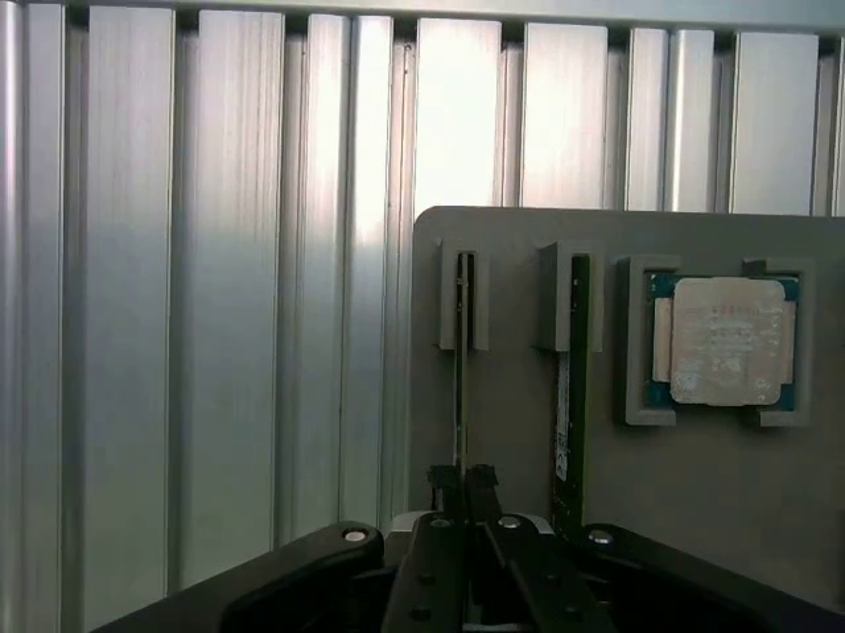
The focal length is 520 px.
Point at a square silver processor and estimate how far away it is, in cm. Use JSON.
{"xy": [732, 322], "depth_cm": 17.4}
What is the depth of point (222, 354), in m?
0.192
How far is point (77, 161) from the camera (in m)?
0.191
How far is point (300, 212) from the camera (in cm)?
19.3
